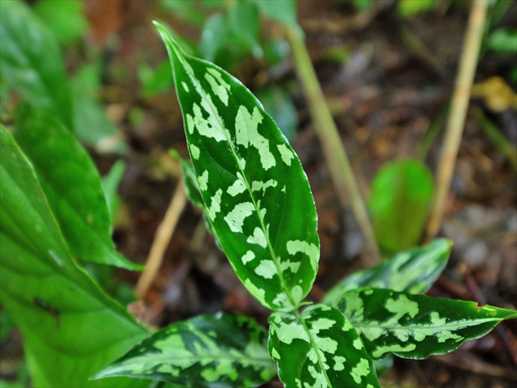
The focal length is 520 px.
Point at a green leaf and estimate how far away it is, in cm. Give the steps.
Location: (249, 181)
Edge pixels: (157, 23), (297, 305)
Size in the image = √((297 − 157)² + (305 − 23)²) = 315 px
True size ≈ 11.1 cm
Depth = focal length × true size ÷ size in the image = 520 × 11.1 ÷ 315 = 18.3 cm
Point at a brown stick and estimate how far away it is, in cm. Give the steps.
Location: (331, 142)
Edge pixels: (289, 26), (375, 263)
Size in the image = √((375 − 289)² + (263 − 26)²) = 252 px
True size ≈ 17.3 cm
Depth = focal length × true size ÷ size in the image = 520 × 17.3 ÷ 252 = 35.7 cm
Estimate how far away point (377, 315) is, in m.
0.195
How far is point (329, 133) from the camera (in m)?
0.356
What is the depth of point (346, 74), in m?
0.412
